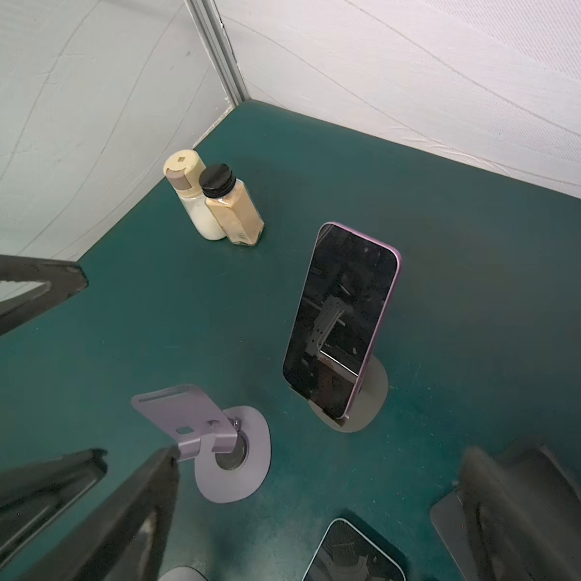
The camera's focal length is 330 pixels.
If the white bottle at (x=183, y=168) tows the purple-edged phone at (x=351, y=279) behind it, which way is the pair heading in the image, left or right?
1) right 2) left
2
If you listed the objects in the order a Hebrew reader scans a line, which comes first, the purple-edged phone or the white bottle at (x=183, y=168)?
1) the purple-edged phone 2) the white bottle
1
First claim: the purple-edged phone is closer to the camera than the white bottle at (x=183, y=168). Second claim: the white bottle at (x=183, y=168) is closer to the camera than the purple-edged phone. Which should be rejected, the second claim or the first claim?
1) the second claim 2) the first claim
1
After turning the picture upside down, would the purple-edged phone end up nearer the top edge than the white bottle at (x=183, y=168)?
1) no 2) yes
2
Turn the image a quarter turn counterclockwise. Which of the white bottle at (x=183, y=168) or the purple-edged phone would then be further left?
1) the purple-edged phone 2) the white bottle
2
